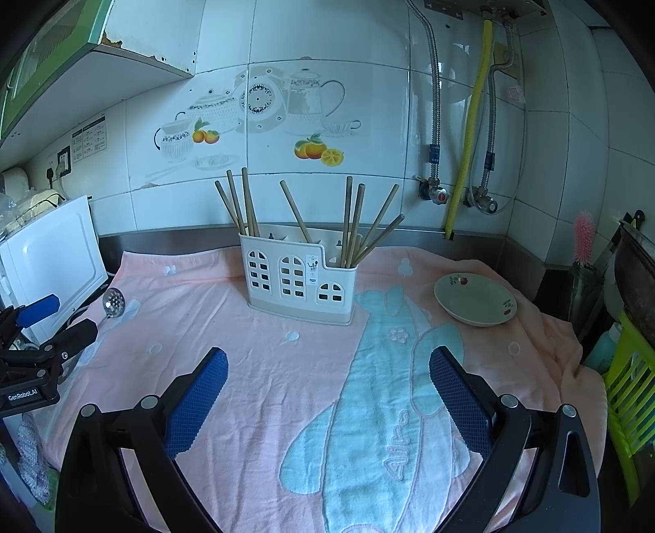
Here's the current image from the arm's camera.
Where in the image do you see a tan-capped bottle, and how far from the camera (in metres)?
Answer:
no tan-capped bottle in view
Tell me: the spot at pixel (125, 390) or the spot at pixel (251, 479), which is nearer the camera?
Answer:
spot at pixel (251, 479)
Does the spot at pixel (405, 251) sit beyond the 0.3 m mark from the camera? Reply YES or NO.
Answer:
YES
Locate a small ceramic dish and estimate the distance from the camera (metres).
Answer:
(475, 299), 0.468 m
